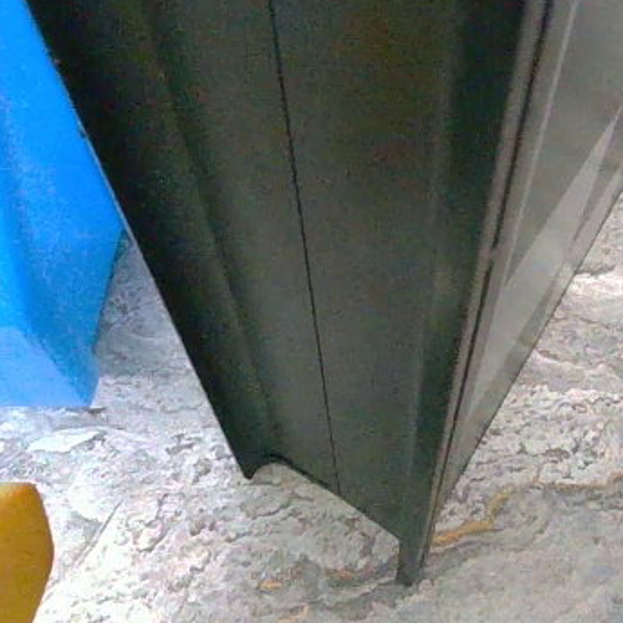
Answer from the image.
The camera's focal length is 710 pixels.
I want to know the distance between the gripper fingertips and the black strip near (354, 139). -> 5.6 centimeters from the fingertips.
